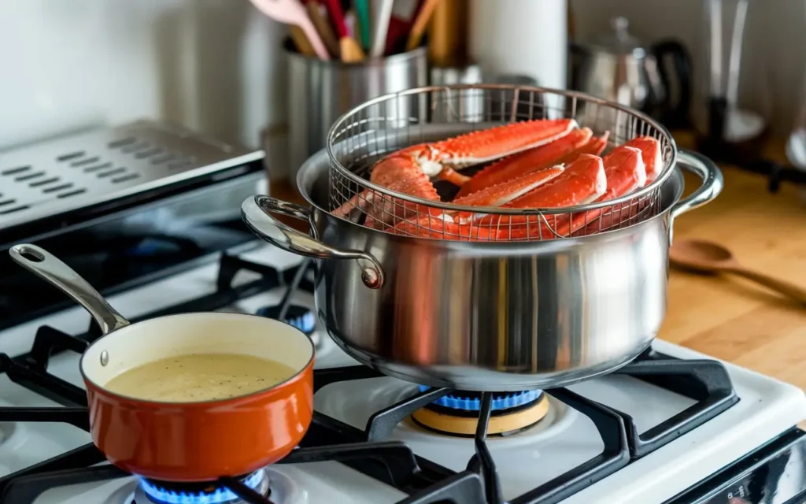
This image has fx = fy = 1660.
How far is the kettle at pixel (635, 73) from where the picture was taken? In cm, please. 184 centimeters
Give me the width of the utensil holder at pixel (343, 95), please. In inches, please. 6 inches
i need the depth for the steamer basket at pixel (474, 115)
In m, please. 1.51 meters
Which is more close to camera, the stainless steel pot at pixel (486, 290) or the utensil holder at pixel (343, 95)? the stainless steel pot
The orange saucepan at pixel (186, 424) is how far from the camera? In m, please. 1.11 meters
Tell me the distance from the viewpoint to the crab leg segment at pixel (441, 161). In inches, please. 54 inches
